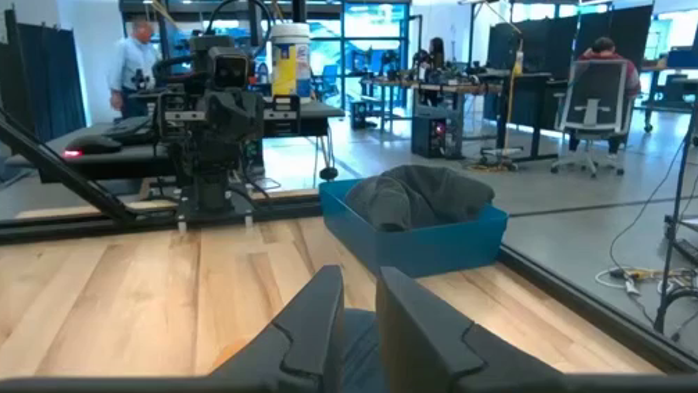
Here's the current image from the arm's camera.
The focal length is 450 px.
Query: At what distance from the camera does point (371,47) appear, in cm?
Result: About 480.9 centimeters.
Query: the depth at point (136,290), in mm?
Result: About 515 millimeters.
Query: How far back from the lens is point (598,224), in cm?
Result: About 308.6 centimeters.
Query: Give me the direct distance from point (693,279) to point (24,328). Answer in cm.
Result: About 276.6 centimeters.
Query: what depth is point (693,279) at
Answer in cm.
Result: About 229.4 centimeters.
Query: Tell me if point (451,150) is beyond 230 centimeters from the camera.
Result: Yes.
